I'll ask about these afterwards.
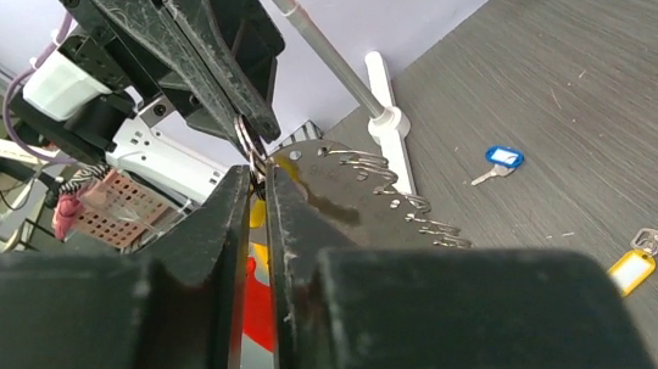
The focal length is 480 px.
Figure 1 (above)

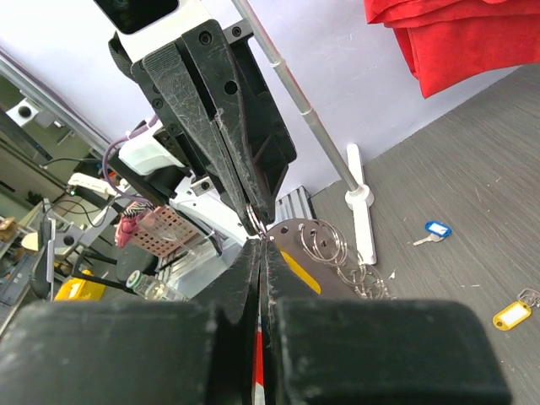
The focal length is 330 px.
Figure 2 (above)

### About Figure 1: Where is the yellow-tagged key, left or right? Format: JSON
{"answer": "right"}

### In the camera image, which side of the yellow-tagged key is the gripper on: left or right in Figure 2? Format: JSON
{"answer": "left"}

